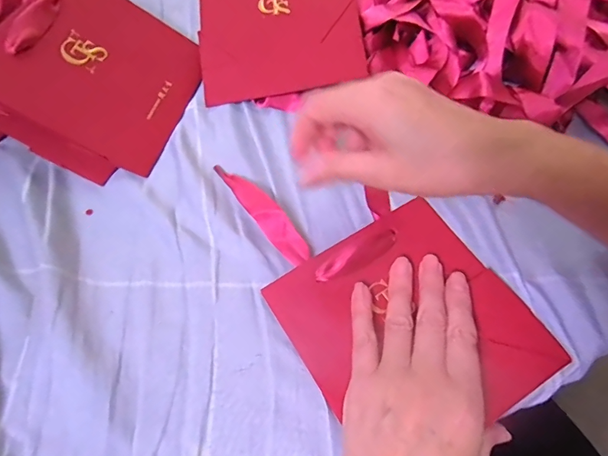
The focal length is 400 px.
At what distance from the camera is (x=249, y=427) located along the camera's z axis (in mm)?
237

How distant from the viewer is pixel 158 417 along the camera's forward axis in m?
0.24

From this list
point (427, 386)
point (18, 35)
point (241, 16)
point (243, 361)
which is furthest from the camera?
point (241, 16)

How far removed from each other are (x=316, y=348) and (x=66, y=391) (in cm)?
15.6

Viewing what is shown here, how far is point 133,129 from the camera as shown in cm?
31.5

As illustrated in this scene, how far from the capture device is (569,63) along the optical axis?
0.990 feet

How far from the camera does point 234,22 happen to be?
349 millimetres

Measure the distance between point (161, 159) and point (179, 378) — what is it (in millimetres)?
170

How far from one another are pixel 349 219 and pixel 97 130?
0.680 feet

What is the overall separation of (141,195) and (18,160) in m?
0.11

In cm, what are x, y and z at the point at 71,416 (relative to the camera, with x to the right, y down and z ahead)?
(-14.0, 11.4, 23.2)

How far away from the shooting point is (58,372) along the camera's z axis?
24.1 centimetres

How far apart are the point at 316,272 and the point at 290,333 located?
0.145ft

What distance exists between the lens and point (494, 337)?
25.8 centimetres

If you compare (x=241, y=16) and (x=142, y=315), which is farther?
(x=241, y=16)

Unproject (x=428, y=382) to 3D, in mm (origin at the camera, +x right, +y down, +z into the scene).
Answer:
(67, 84, 222)

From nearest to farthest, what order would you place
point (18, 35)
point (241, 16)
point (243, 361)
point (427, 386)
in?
point (427, 386) → point (243, 361) → point (18, 35) → point (241, 16)

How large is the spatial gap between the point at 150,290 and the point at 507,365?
0.23m

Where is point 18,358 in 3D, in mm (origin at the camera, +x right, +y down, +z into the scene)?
(-186, 85, 247)

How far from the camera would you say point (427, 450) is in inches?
7.89

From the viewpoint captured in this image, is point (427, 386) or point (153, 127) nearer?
point (427, 386)

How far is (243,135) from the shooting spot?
33.1 centimetres

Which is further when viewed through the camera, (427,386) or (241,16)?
(241,16)
